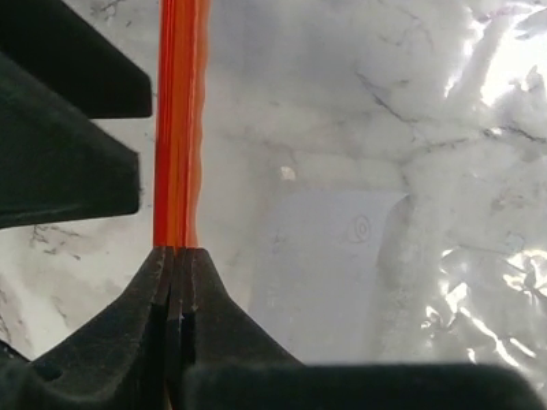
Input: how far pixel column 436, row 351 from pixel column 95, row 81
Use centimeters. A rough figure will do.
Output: 16 cm
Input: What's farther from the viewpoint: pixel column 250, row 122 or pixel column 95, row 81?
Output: pixel column 250, row 122
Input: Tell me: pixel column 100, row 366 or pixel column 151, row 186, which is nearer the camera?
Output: pixel column 100, row 366
